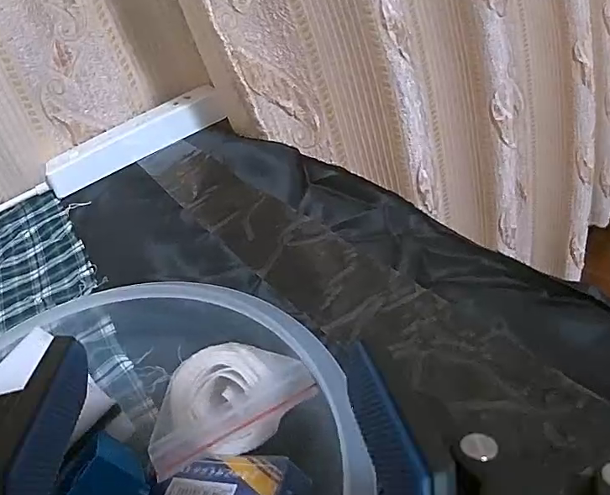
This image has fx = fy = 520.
pixel (354, 210) distance from lens:
0.30 meters
sensor-to-pixel (180, 287) distance:
0.24 meters
pixel (339, 41) z distance from camera:
0.48 meters
camera-to-pixel (255, 467) distance:
0.15 meters
pixel (265, 292) range from camera:
0.27 meters
